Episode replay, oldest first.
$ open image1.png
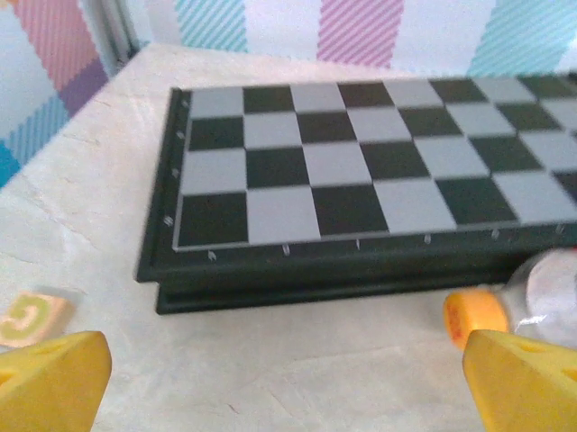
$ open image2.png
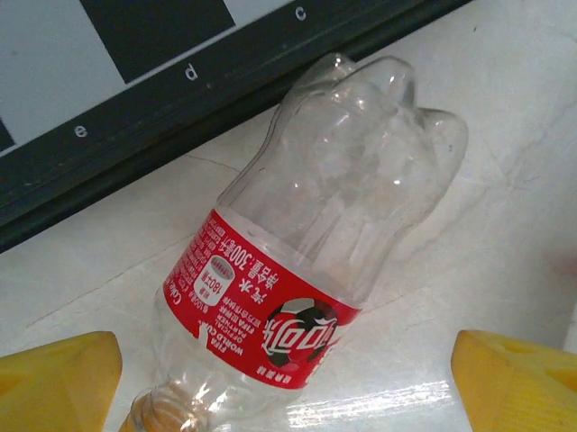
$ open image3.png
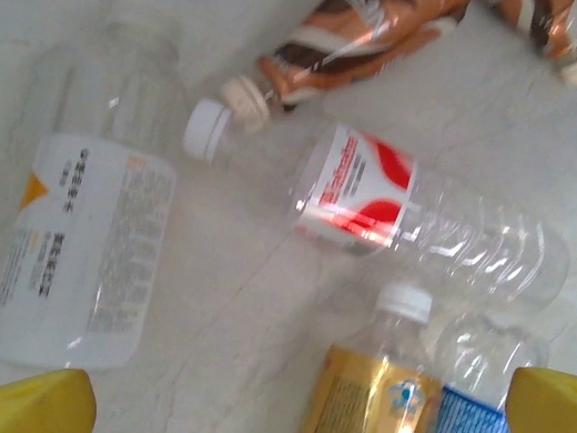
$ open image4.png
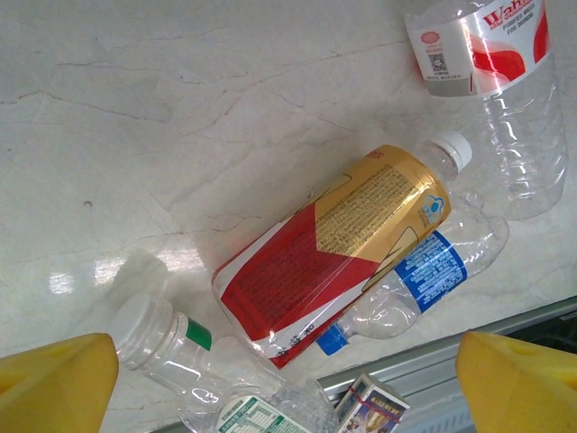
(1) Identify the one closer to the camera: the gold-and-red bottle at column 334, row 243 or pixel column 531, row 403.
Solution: pixel column 531, row 403
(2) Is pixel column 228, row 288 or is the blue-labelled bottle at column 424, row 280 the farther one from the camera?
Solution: the blue-labelled bottle at column 424, row 280
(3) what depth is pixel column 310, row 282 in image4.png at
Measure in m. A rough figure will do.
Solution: 0.18 m
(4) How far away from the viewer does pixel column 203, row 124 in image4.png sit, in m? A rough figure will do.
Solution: 0.20 m
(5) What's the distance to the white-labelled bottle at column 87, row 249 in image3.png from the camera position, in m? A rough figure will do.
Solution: 0.19 m
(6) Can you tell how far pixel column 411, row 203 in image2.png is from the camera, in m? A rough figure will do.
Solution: 0.10 m
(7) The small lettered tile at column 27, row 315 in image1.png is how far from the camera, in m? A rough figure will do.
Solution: 0.20 m
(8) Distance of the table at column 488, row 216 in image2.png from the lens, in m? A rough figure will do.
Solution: 0.16 m
